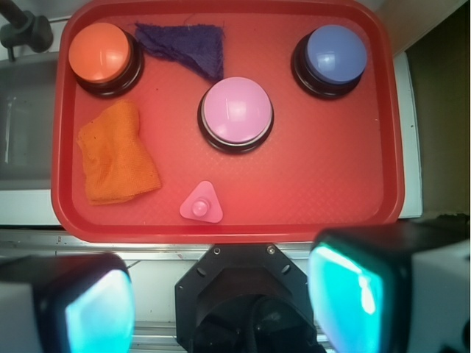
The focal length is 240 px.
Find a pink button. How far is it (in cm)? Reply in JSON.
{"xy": [236, 110], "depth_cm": 25.4}
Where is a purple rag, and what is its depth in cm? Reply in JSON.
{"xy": [188, 44], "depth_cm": 27.5}
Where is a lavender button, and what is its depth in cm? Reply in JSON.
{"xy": [335, 54], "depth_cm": 26.0}
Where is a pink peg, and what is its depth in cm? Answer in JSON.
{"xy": [201, 204], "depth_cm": 26.8}
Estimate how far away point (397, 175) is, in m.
0.274
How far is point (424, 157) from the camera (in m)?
0.287
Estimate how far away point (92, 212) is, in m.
0.276
